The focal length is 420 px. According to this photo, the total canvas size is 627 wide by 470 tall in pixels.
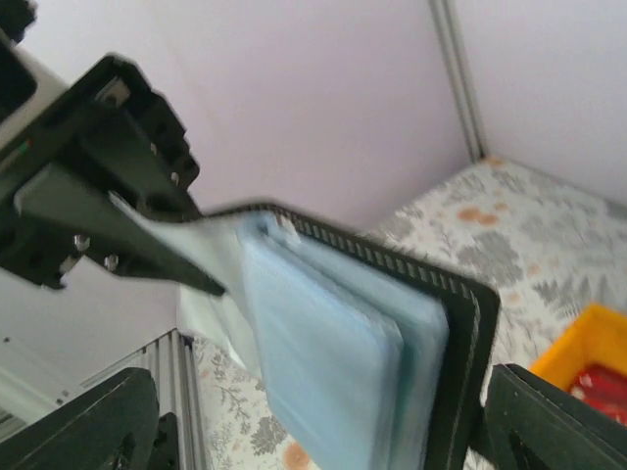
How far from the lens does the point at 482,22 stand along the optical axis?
2.237 feet

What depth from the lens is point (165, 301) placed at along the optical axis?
2.697 ft

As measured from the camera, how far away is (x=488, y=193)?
0.771 metres

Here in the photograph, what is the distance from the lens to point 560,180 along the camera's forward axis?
713 mm

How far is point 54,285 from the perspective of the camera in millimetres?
195

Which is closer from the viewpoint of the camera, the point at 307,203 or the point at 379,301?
the point at 379,301

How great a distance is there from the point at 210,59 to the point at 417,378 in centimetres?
66.4

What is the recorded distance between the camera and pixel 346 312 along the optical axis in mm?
101

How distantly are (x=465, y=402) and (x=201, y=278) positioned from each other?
0.334 ft

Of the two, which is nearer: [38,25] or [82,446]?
[82,446]

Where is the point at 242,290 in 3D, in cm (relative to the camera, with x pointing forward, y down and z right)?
(14.9, 2.0, -2.5)

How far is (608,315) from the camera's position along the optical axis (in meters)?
0.417

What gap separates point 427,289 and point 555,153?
71.8 centimetres

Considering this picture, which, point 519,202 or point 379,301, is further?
point 519,202

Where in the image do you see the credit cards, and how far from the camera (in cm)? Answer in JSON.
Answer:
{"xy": [341, 362], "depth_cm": 11.1}

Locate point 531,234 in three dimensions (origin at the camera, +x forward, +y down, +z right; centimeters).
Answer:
(64.9, -0.1, 33.9)

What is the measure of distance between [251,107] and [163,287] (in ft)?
1.240

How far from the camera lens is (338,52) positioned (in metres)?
0.717
